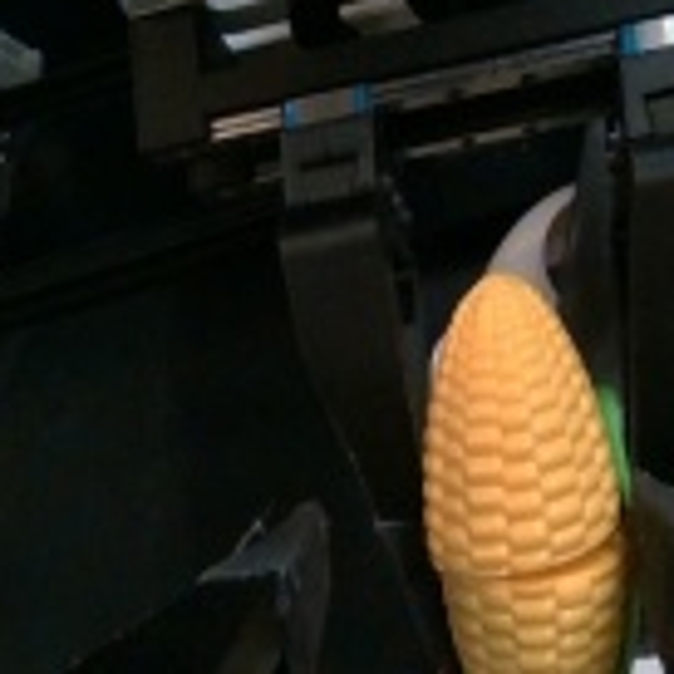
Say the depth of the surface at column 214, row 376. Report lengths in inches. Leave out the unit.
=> 17.7
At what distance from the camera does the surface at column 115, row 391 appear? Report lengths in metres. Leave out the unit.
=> 0.463
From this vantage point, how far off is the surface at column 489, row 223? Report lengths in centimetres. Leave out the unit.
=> 46.2
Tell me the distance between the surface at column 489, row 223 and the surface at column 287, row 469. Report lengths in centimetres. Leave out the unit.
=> 16.8
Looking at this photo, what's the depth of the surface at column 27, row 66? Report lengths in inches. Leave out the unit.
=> 23.3
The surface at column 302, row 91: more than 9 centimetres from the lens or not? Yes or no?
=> Yes.
